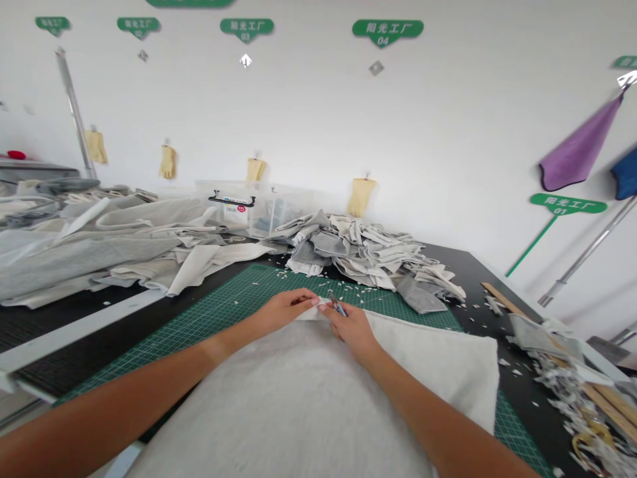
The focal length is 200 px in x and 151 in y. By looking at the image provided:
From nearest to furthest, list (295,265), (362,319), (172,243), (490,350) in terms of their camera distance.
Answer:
(362,319) < (490,350) < (172,243) < (295,265)

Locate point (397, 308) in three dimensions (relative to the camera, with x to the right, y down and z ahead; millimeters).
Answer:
(212, 245, 531)

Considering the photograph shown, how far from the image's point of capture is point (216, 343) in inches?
12.35

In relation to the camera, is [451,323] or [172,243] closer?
[451,323]

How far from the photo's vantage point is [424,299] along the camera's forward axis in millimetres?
559

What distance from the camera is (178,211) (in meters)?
0.772

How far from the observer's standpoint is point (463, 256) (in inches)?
43.75

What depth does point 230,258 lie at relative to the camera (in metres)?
0.679

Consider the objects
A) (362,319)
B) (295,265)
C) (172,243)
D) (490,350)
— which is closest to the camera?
(362,319)

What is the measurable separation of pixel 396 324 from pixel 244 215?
74.7cm

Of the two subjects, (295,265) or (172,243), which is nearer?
(172,243)

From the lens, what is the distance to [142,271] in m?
0.509

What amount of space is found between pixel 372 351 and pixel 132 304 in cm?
49.2

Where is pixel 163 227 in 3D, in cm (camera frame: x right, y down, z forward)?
(-46.6, -4.6, 65.0)

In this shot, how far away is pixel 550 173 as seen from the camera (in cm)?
92.3

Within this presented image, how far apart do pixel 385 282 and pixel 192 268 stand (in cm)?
54.8

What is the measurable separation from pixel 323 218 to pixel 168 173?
5.692 ft

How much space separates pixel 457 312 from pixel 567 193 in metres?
1.129

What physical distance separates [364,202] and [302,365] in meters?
1.128

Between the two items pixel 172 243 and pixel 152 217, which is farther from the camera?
pixel 152 217

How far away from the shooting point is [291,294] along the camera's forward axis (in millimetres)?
420

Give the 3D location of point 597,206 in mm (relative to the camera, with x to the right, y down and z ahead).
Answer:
(1443, -225, 952)

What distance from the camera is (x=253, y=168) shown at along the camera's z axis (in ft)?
4.560
